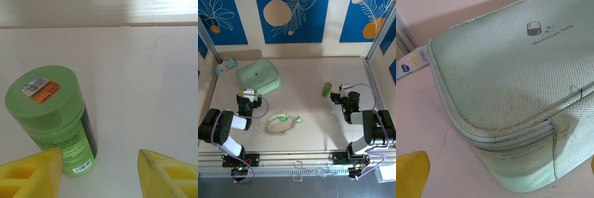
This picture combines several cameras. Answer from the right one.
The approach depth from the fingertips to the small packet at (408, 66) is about 0.30m.
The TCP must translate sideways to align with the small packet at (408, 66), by 0.23m left.
